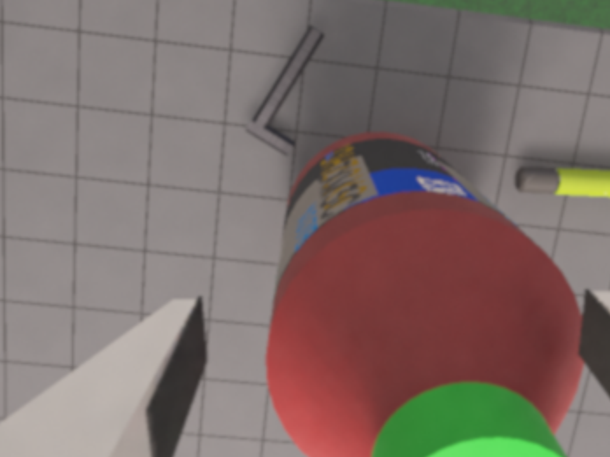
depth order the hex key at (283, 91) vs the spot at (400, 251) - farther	The hex key at (283, 91).
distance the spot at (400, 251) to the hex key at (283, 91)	11cm.
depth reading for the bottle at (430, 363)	10cm.
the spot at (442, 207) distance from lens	12cm.
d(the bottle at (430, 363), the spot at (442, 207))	3cm.
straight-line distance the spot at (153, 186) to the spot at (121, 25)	6cm.
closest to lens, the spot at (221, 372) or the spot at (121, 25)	The spot at (121, 25).
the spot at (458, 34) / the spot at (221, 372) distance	16cm.
